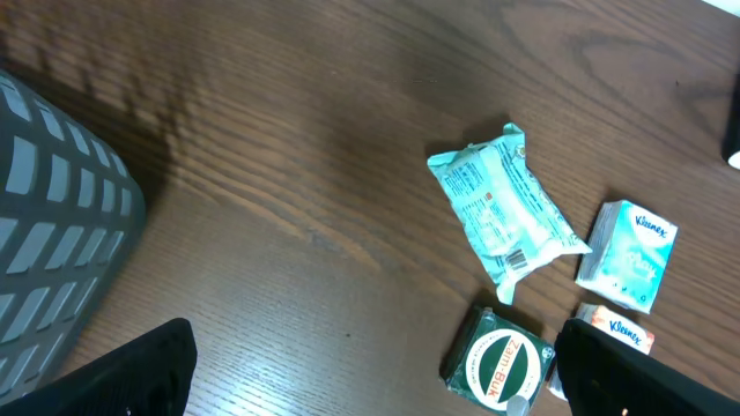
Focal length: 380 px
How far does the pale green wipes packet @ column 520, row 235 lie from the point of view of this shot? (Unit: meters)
0.272 meters

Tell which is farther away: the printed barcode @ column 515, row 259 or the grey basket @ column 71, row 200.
the printed barcode

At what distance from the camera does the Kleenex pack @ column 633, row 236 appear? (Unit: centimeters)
28.6 centimeters

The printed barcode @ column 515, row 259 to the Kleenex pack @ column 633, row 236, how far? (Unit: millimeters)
98 millimeters

